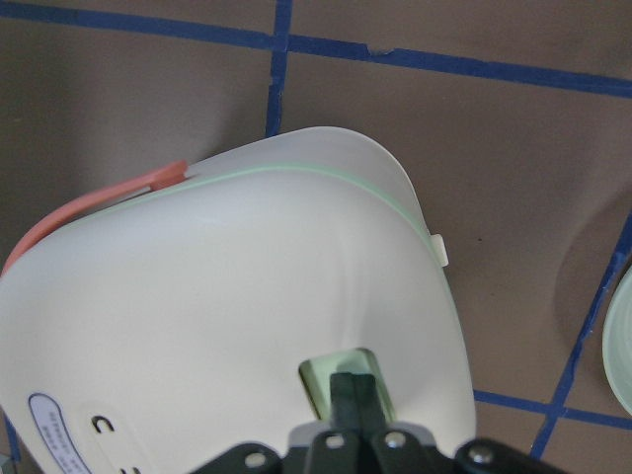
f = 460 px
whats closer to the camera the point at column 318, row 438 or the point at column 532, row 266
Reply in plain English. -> Of the point at column 318, row 438 and the point at column 532, row 266, the camera is closer to the point at column 318, row 438.
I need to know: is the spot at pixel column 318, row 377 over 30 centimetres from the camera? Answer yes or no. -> no
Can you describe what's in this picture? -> A large, rounded white object with a pale green line and a reddish strip sits on a brown surface marked with blue lines, with part of a dark gripper at the bottom edge.
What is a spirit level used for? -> It shows whether a surface is perfectly horizontal or vertical.
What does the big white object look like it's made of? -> Smooth, glossy plastic.
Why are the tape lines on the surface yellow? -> They're blue, not yellow.
